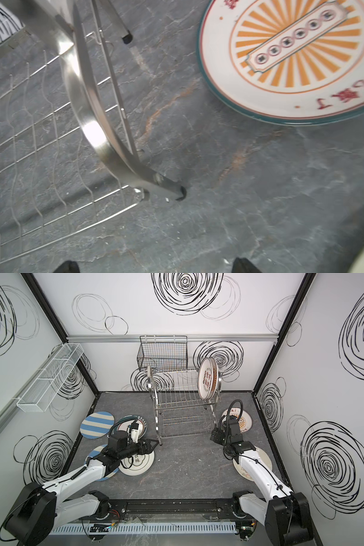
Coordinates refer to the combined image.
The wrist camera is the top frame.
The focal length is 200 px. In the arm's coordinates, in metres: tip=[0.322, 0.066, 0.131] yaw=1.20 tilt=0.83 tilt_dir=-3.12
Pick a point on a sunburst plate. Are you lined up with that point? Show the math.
Sunburst plate: pixel (319, 48)
Spot straight below the gripper: (199, 240)
Offset right in the picture ≈ 0.131 m
Offset up in the picture ≈ 0.173 m
Picture right, in the arm's axes = (cos(yaw), sin(yaw)) = (cos(1.20), sin(1.20)) = (0.362, 0.932)
Picture up, in the arm's axes = (-sin(yaw), cos(yaw)) = (-0.932, 0.362)
Move = offset right × picture right + offset up × picture up = 0.131 × (0.362, 0.932) + 0.173 × (-0.932, 0.362) = (-0.114, 0.185) m
New position = tip + move = (0.322, 0.066) + (-0.114, 0.185) = (0.208, 0.251) m
Distance to move = √((-0.114)² + 0.185²) = 0.217 m
Lined up (within 0.02 m)? 0.217 ≥ 0.02, so no
